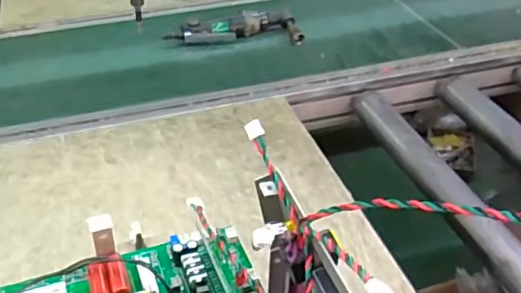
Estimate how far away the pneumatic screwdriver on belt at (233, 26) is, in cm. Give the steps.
Edge pixels: (163, 36), (304, 34)
True size ~ 25.2 cm
Size in the image = sqrt((304 - 163)**2 + (36 - 34)**2) = 141 px
Focal length ~ 540 px
Distance from the camera = focal length * true size / size in the image = 540 * 25.2 / 141 = 96.5 cm
